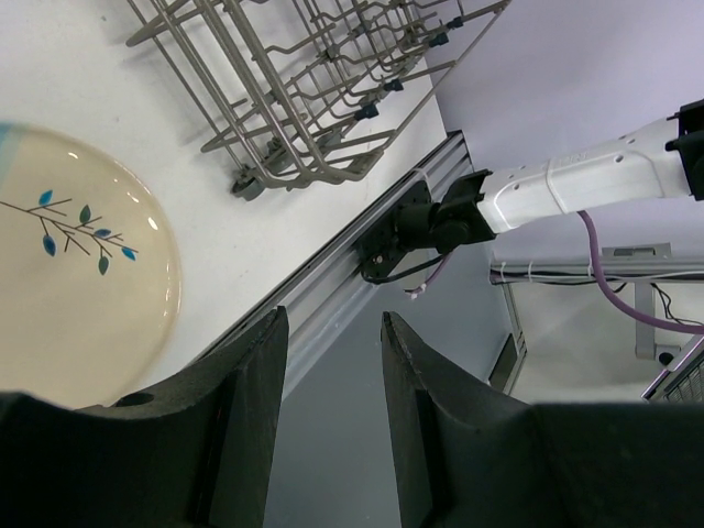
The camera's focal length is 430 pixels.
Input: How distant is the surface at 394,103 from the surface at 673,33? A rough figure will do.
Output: 38 centimetres.
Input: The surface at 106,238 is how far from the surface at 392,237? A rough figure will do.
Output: 37 centimetres.
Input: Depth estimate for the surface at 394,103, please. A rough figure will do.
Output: 63 centimetres.
